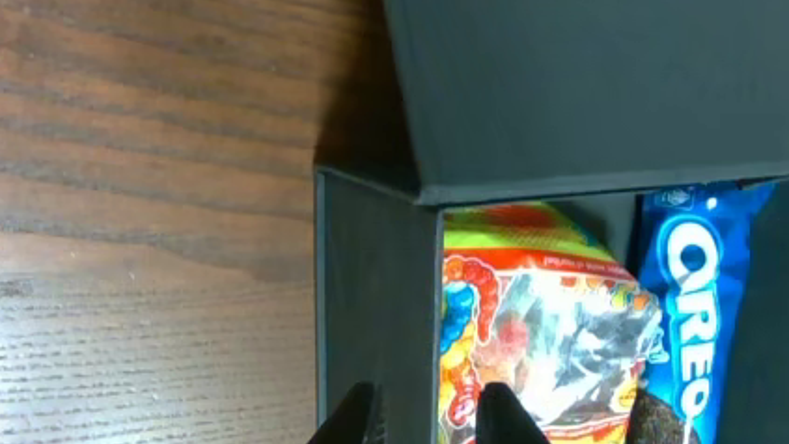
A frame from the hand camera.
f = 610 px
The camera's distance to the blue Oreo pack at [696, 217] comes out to 26.0 cm.
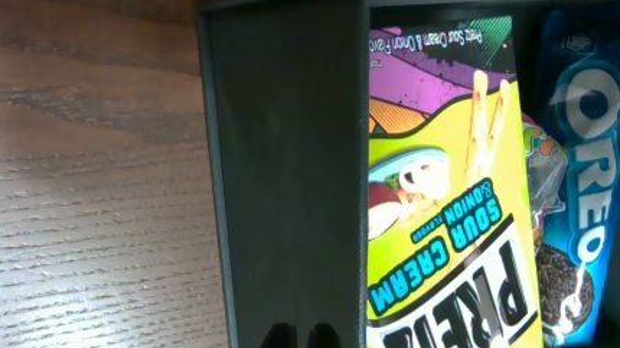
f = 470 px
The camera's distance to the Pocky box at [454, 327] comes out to 14.5 cm.
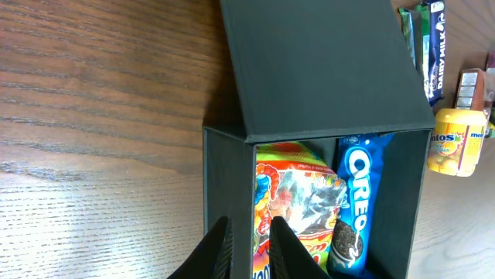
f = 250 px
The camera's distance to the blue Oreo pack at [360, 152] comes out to 26.1 cm.
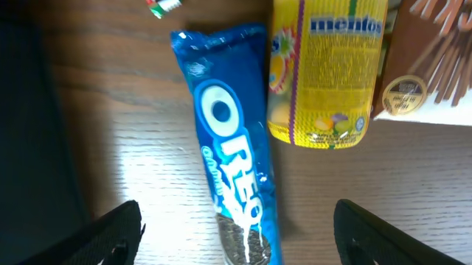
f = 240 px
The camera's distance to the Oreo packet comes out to 13.5 cm.
